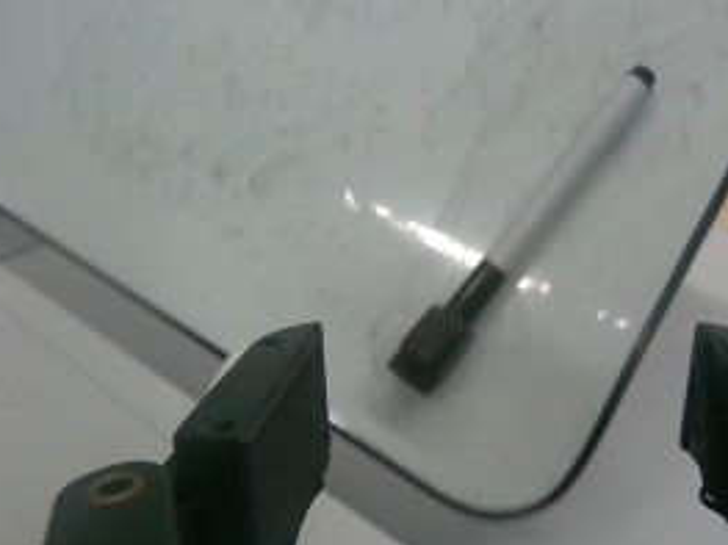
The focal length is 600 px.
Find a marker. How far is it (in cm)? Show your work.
Position in the image: (435, 341)
Opposite edges: (405, 380), (655, 81)
Span in pixels = √((655 − 405)² + (380 − 81)²) = 390 px
Actual span ≈ 12.2 cm
Depth = focal length × actual span / span in pixels = 600 × 12.2 / 390 = 18.8 cm
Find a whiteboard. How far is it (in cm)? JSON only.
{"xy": [280, 156], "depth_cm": 22.5}
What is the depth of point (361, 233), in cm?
20.9
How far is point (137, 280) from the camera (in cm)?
23.6
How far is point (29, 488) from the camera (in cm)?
20.8
